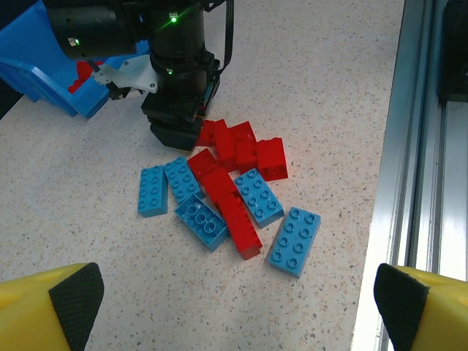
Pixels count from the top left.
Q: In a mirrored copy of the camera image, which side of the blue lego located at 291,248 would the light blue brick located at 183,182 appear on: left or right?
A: right
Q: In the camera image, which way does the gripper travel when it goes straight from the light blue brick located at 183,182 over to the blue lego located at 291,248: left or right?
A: right
